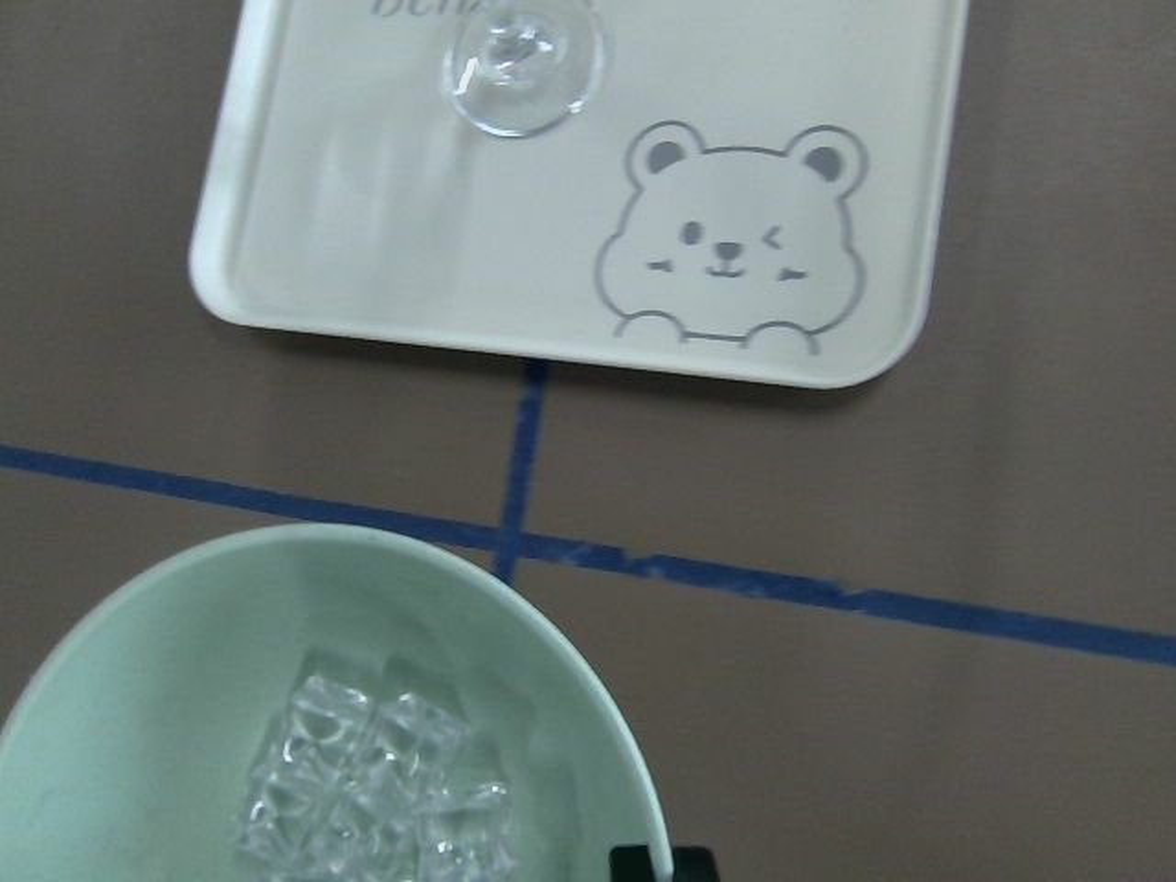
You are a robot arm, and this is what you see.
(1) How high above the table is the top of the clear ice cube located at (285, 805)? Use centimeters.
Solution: The top of the clear ice cube located at (285, 805) is 14.9 centimetres above the table.
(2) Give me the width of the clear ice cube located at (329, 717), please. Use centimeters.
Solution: Measured across, the clear ice cube located at (329, 717) comes to 1.7 centimetres.
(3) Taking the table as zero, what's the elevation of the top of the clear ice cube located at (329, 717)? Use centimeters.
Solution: Measured up from the table, the highest point of the clear ice cube located at (329, 717) is at 14.9 centimetres.
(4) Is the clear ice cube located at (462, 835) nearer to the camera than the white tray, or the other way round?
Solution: Weighing the white tray against the clear ice cube located at (462, 835) for camera distance, the nearer is the clear ice cube.
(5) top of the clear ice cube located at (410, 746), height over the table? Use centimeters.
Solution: Measured up from the table, the highest point of the clear ice cube located at (410, 746) is at 14.4 centimetres.
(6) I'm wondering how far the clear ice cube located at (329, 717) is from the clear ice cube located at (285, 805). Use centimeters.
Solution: As the crow flies, the clear ice cube located at (285, 805) to the clear ice cube located at (329, 717) is 2.2 centimetres.
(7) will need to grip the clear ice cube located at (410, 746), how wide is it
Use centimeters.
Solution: The physical width of the clear ice cube located at (410, 746) comes out to 2.0 centimetres.
